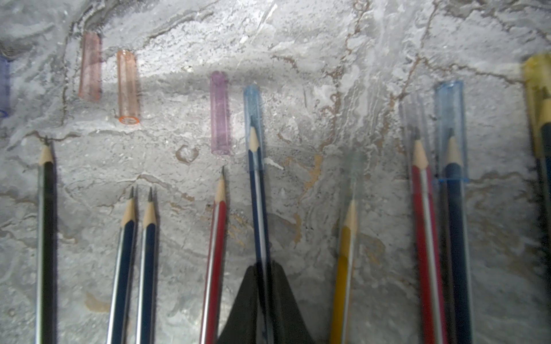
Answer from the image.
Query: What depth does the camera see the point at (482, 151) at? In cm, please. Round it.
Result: It's about 9cm away.
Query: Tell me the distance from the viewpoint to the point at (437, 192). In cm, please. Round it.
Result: Approximately 9cm.
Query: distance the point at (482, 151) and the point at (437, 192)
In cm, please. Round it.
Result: Roughly 3cm in a straight line.
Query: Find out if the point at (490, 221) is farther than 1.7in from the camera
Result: yes
